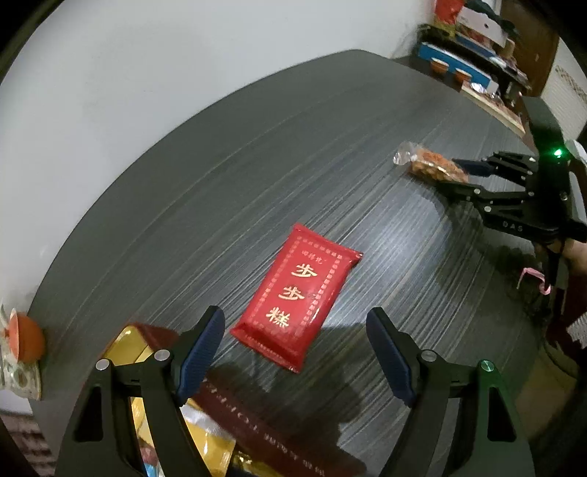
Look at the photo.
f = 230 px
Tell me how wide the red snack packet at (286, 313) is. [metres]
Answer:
Width-wise, the red snack packet at (286, 313) comes in at 0.054 m.
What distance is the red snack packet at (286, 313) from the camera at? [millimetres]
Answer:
Relative to the camera, the red snack packet at (286, 313) sits at a depth of 158 mm.
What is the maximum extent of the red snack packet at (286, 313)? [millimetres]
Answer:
The length of the red snack packet at (286, 313) is about 102 mm.
